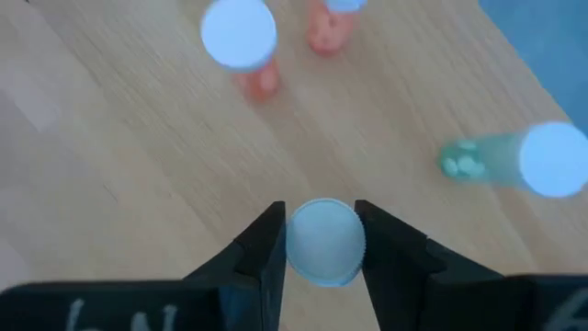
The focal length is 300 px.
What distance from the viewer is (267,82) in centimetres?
15.0

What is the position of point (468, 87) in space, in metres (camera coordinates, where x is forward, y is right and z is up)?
(0.160, 0.097, 0.042)

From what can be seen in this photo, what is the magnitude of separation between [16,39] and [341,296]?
0.762 ft

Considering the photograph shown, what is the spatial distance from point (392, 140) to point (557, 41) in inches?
47.75

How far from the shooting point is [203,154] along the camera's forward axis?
6.48 inches

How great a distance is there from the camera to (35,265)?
0.17 meters

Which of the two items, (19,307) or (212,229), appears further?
(212,229)

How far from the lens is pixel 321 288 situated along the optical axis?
165 mm

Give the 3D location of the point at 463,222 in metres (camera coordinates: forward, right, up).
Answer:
(0.164, 0.096, -0.032)

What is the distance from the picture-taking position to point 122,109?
0.17 m

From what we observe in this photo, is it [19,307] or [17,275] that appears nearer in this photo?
[19,307]

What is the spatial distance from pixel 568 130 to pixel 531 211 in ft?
0.27

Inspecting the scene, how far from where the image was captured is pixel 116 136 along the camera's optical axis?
166 millimetres

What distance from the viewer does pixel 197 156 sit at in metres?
0.17

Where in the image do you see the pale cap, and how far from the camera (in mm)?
[323, 241], 89 mm

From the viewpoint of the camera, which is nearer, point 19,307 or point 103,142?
point 19,307

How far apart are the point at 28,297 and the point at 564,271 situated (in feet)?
0.75

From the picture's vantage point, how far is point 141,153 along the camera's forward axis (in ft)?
0.54
